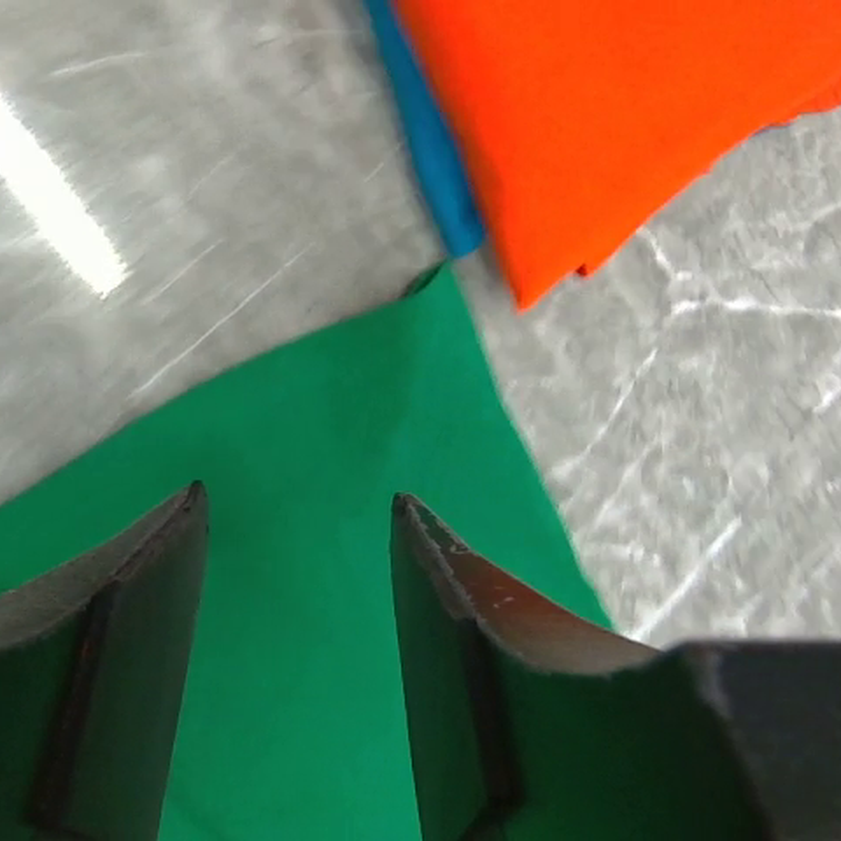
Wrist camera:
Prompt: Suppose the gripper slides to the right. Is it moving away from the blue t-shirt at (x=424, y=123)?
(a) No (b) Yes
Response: a

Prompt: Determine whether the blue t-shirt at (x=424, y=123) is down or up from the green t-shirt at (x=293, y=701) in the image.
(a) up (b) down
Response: a

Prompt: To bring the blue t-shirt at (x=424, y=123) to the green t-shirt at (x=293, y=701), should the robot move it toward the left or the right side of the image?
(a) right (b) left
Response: b

